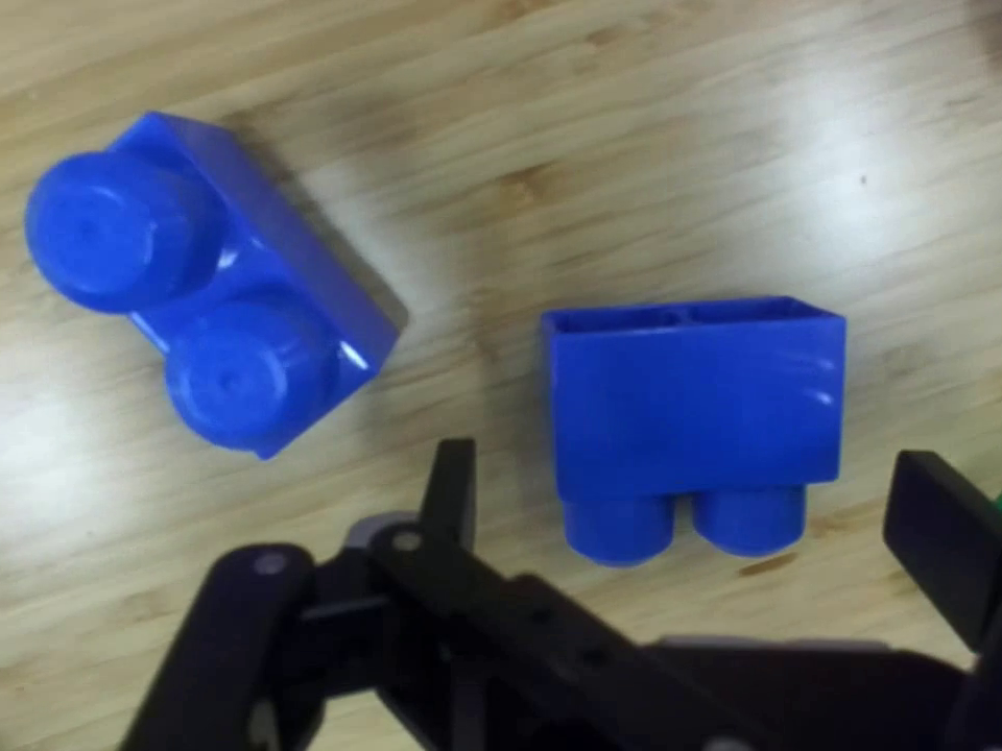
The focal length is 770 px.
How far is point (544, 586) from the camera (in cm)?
9.8
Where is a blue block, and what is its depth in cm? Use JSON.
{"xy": [171, 243], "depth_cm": 12.8}
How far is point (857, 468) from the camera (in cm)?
20.5
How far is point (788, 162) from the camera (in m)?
0.184
